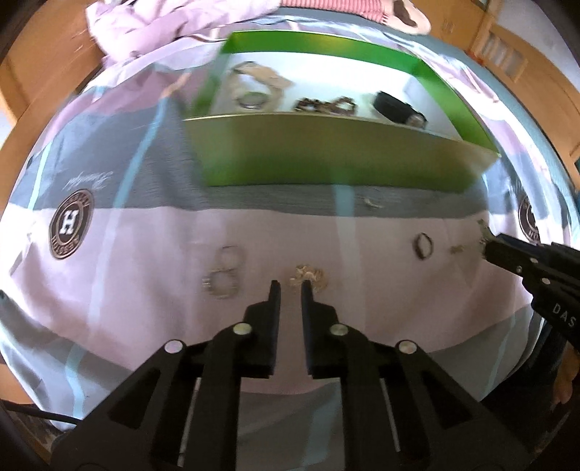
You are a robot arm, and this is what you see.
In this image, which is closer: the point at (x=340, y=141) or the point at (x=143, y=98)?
point at (x=340, y=141)
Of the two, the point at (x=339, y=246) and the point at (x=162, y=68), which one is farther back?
point at (x=162, y=68)
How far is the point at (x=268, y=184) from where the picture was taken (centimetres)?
17.8
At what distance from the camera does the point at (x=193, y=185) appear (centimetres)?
17.5
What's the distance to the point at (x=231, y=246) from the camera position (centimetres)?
15.7
